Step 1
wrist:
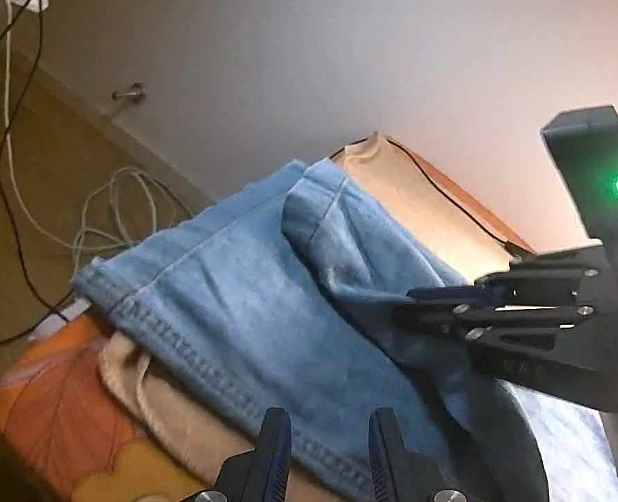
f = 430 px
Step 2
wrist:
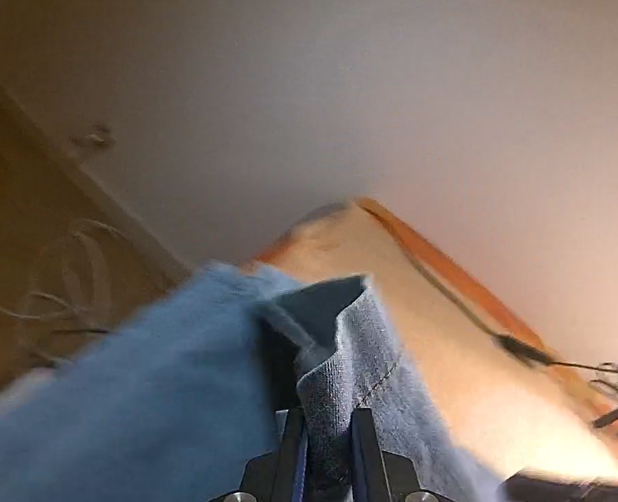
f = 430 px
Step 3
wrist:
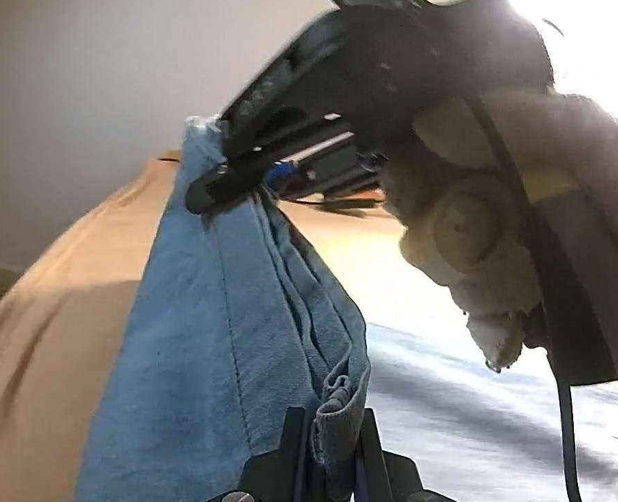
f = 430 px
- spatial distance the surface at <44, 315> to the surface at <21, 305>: 2.2 centimeters
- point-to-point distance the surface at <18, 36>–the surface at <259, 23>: 40.5 centimeters
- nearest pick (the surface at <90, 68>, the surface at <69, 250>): The surface at <69, 250>
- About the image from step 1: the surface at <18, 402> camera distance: 11.7 centimeters
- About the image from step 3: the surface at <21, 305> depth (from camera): 25.1 centimeters
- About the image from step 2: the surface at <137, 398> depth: 16.0 centimeters
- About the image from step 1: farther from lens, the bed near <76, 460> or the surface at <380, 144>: The surface at <380, 144>
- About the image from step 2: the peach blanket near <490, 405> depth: 30.5 centimeters
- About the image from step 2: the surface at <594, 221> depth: 44.6 centimeters
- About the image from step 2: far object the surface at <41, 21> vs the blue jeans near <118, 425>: The surface at <41, 21>
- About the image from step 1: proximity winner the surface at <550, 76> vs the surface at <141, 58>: The surface at <550, 76>
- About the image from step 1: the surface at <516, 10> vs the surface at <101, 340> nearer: The surface at <101, 340>
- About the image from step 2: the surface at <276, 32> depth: 54.1 centimeters
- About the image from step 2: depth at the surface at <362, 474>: 8.4 centimeters
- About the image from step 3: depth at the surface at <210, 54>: 59.4 centimeters
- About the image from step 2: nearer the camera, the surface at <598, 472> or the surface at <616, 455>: The surface at <598, 472>
